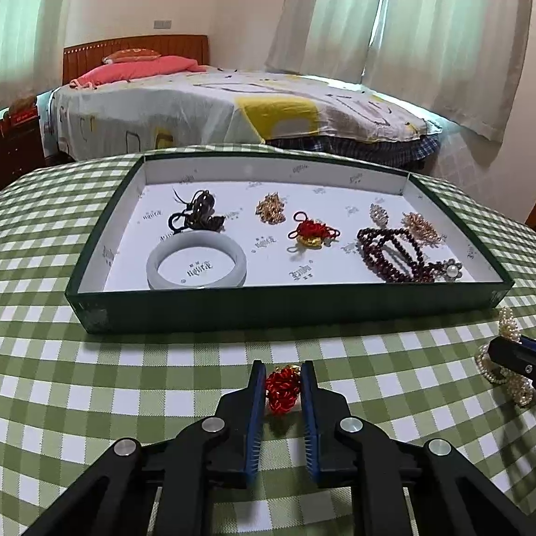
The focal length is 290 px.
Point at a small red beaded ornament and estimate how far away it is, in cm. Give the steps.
Location: (282, 384)
Endpoints: (281, 369), (286, 413)
Apparent size = √((286 − 281)² + (413 − 369)²) = 44 px
Actual size ≈ 2.1 cm
Distance = focal length × actual size ÷ apparent size = 290 × 2.1 ÷ 44 = 13.8 cm
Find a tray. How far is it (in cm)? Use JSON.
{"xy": [341, 197], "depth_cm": 31.0}
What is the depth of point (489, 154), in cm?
116.7
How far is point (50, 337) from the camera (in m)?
0.137
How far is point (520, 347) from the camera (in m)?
0.140
